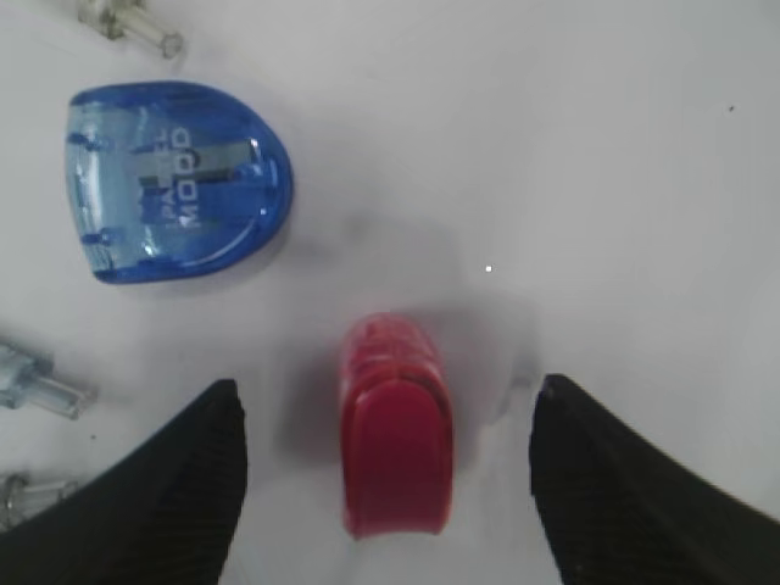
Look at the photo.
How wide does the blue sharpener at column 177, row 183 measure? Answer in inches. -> Approx. 1.6 in
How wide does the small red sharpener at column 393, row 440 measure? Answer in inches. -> Approx. 0.8 in
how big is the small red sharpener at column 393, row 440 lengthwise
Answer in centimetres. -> Approx. 4.3 cm
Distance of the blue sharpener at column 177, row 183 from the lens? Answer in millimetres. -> Approx. 110 mm
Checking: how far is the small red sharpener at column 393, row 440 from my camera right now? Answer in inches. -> Approx. 3.9 in
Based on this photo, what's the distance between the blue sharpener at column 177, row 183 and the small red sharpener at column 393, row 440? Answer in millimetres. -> Approx. 60 mm
